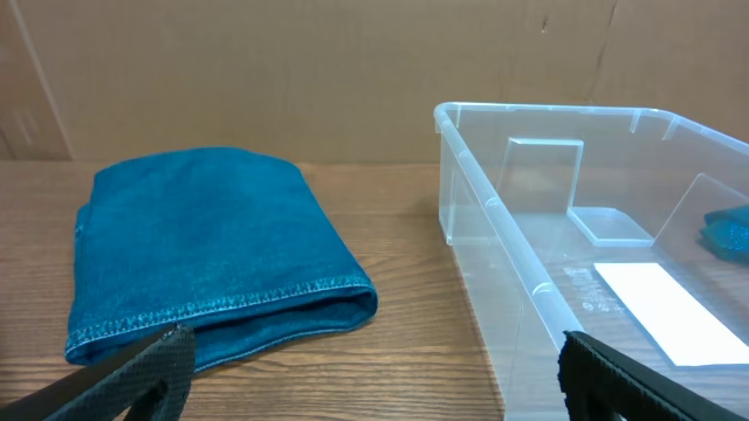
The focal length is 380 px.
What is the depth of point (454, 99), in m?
0.589
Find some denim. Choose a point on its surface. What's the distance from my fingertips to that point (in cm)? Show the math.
Where the fingertips would meet: at (372, 346), depth ≈ 9.5 cm
Denim: at (200, 256), depth ≈ 30.4 cm
Forward = object depth - fingertip depth = 30.4 - 9.5 = 20.9 cm
Right of the fingertips ≈ -14.0 cm
Down from the fingertips ≈ 0.2 cm
Straight-line distance = √(forward² + right² + down²) = √(20.9² + (-14.0)² + 0.2²) = 25.2 cm
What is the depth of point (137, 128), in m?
0.579
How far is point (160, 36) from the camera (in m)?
0.519
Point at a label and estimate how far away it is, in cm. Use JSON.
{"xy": [668, 309], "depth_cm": 34.5}
